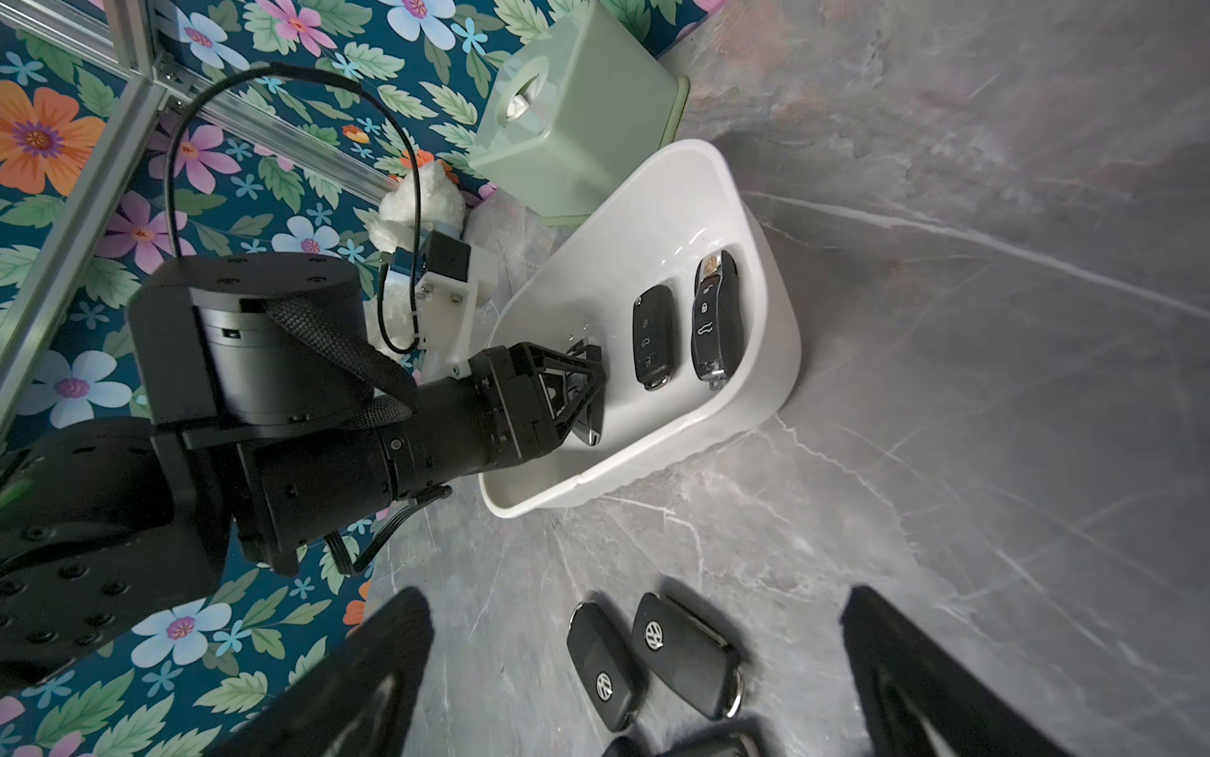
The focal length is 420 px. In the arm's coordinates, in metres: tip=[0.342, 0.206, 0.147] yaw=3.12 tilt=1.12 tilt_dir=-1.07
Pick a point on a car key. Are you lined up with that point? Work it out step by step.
Car key: at (682, 650)
Where the gripper would land, going straight down: (855, 600)
Error right in the picture ≈ -0.084 m
Error up in the picture ≈ -0.024 m
Picture right, in the arm's axes = (cos(yaw), sin(yaw)) = (cos(3.12), sin(3.12)) = (-1.000, 0.022)
Picture up, in the arm's axes = (-sin(yaw), cos(yaw)) = (-0.022, -1.000)
Move = error right × picture right + error up × picture up = -0.084 × (-1.000, 0.022) + (-0.024) × (-0.022, -1.000) = (0.085, 0.022) m
New position = tip + move = (0.342, 0.206) + (0.085, 0.022) = (0.427, 0.228) m
Length of the move = √(0.085² + 0.022²) = 0.088 m
Lined up (within 0.02 m)? 0.088 ≥ 0.02, so no
